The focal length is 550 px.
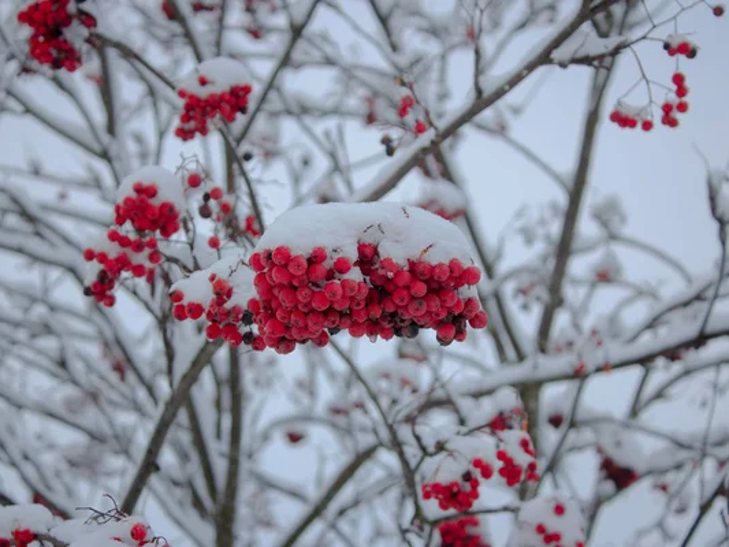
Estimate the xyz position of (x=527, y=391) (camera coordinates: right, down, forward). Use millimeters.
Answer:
(1431, 1043, 4895)

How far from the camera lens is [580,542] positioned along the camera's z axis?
2957mm

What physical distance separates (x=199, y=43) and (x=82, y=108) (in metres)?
1.06

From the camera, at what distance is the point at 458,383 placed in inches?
175

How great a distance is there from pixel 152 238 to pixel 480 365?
15.6 feet

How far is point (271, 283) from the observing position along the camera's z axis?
1558 millimetres

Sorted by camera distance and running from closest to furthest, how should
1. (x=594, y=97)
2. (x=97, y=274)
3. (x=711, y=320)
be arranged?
(x=97, y=274)
(x=711, y=320)
(x=594, y=97)

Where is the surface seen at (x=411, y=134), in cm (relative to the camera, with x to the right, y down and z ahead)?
(24, -73, 288)

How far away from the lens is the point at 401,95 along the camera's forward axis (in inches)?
118

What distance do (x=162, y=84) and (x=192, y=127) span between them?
130cm

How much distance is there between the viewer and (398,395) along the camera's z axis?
4.53 metres

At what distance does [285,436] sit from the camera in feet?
23.5

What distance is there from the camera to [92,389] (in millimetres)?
4707

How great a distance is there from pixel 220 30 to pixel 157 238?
271 cm

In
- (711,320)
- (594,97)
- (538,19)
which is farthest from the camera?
(538,19)

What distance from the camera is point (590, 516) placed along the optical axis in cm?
510

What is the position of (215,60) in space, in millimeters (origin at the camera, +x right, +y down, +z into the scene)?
(-815, -1161, 2981)

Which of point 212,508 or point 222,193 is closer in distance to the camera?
point 222,193

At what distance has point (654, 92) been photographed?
114 inches

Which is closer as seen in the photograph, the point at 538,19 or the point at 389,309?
the point at 389,309

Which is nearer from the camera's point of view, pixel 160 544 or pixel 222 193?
pixel 160 544

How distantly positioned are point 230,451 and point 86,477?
3.71m

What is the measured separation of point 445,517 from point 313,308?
178 centimetres
